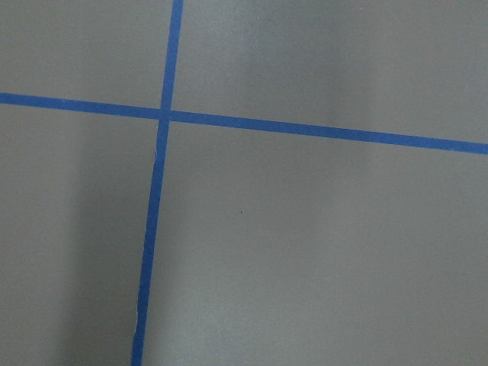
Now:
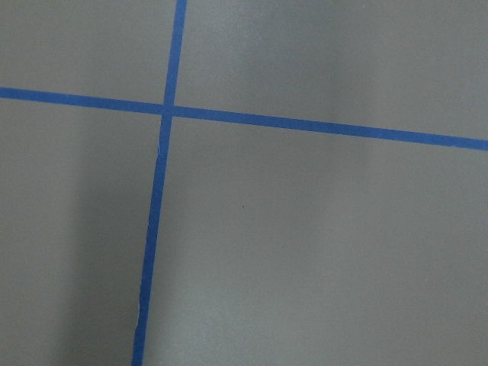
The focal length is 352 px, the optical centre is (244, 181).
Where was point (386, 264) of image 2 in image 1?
[385, 269]
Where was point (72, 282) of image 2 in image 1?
[70, 289]
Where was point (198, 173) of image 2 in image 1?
[196, 178]
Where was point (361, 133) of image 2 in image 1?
[360, 137]
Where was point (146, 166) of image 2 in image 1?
[143, 171]
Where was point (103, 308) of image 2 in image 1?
[101, 315]
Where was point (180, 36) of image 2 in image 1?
[176, 39]
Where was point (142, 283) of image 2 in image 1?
[140, 289]
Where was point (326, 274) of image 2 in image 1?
[325, 278]
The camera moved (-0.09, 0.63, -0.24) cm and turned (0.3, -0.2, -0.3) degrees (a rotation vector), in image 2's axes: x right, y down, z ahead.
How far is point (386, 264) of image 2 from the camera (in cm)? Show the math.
In image 1: (385, 269)
Lens distortion: small
Corrected for the turn = (385, 269) rotated by (-0.3, 0.2, 0.3) degrees = (386, 272)
Parallax in y = 272 - 264 = 8 px, too small to triangulate
Depth ≈ 34.3 cm
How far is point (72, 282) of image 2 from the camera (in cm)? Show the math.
In image 1: (70, 289)
Lens distortion: small
Corrected for the turn = (70, 289) rotated by (-0.3, 0.2, 0.3) degrees = (71, 290)
Parallax in y = 290 - 282 = 8 px, too small to triangulate
Depth ≈ 32.9 cm
